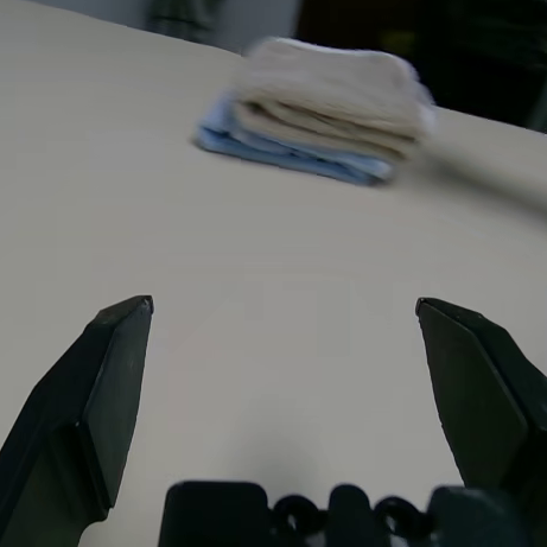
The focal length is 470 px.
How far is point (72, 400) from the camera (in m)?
0.079
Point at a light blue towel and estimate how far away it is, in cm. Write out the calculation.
Position in the image: (221, 134)
Opposite edges: (205, 116), (365, 184)
Size in pixels = √((365 - 205)² + (184 - 116)²) = 174 px
Real size ≈ 16.9 cm
Depth = focal length × real size / size in pixels = 470 × 16.9 / 174 = 45.6 cm
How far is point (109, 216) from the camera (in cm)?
34.0
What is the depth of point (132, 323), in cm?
10.7
